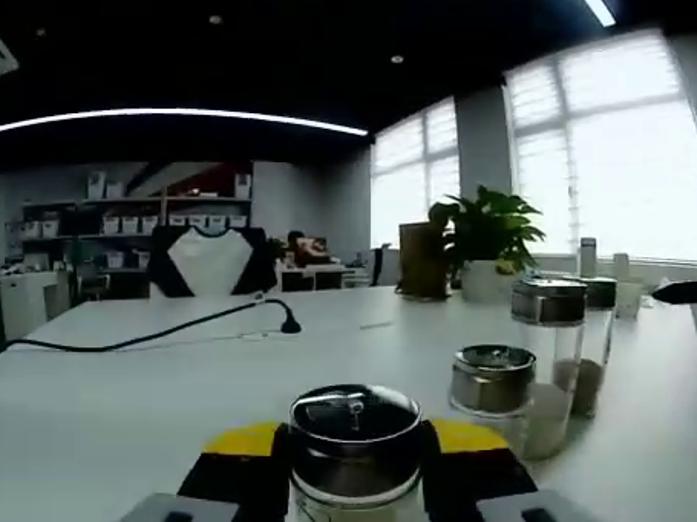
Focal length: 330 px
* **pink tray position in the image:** no pink tray in this image
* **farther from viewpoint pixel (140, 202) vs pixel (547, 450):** pixel (140, 202)
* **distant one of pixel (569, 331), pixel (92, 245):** pixel (92, 245)
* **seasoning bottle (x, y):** (353, 487)
